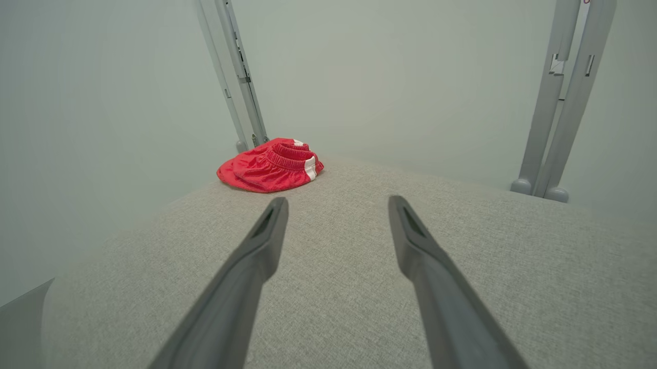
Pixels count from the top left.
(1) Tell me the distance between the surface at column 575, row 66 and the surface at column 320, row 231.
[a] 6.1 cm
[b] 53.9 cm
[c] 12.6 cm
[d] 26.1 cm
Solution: b
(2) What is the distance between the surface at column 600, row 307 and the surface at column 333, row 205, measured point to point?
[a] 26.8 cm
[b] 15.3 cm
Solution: a
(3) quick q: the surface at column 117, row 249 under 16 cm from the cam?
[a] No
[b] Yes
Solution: a
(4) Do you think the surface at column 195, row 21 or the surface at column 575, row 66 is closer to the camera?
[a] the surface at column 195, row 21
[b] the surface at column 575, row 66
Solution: b
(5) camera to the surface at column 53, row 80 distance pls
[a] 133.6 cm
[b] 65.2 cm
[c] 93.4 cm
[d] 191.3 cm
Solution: b
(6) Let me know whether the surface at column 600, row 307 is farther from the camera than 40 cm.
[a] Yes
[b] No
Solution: b
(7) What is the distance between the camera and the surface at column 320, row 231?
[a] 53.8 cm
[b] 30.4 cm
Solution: b
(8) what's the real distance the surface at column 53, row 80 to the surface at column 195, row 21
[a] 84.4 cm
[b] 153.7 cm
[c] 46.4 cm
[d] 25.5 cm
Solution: c
